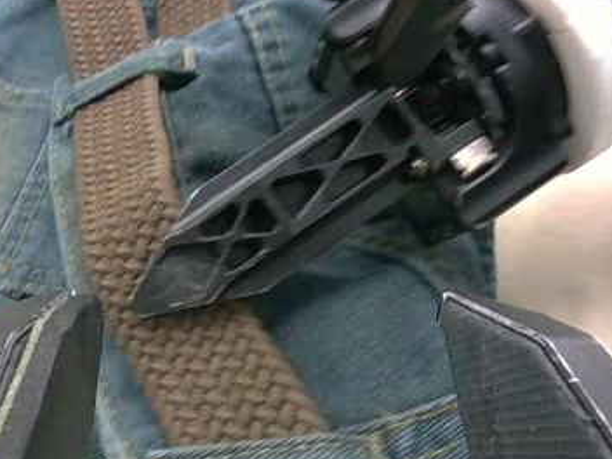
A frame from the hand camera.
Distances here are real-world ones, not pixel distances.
the spot at column 552, row 258 distance from the spot at column 33, row 6:
8 inches
nearer item, the spot at column 552, row 258 vs the spot at column 487, row 143:
The spot at column 487, row 143
3D distance between the spot at column 510, row 42 and the spot at column 487, row 143:
1 inch
depth of the spot at column 510, row 42:
6 inches
